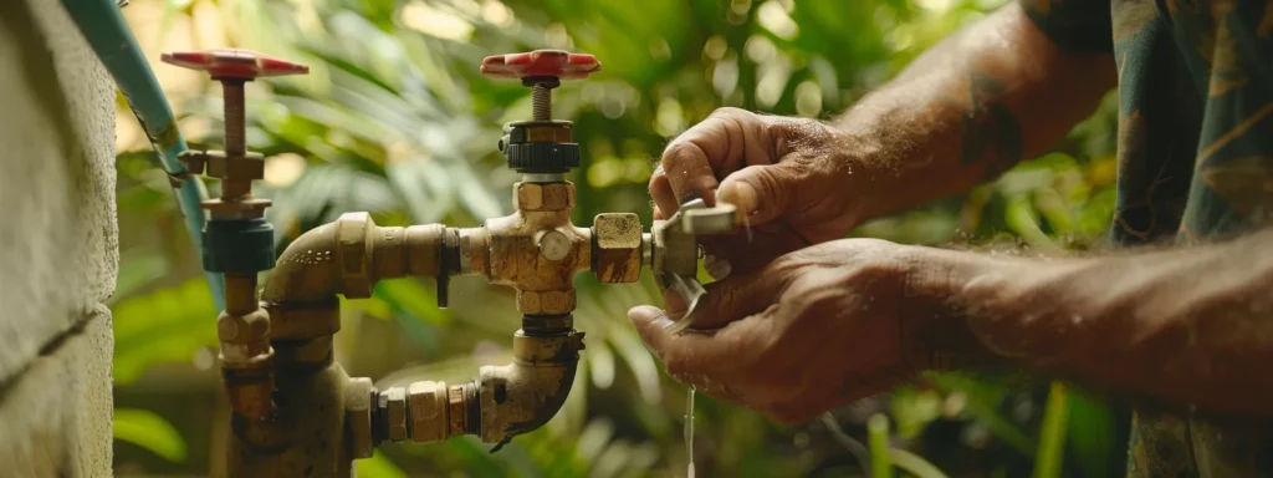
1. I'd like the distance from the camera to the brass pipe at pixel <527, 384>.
72.9 cm.
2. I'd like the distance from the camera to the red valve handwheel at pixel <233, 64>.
60.3 cm.
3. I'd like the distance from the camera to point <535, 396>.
72.8 cm.
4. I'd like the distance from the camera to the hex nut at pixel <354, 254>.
68.6 cm.
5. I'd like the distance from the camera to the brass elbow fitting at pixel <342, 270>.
68.7 cm.
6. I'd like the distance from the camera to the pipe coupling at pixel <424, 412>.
72.2 cm.
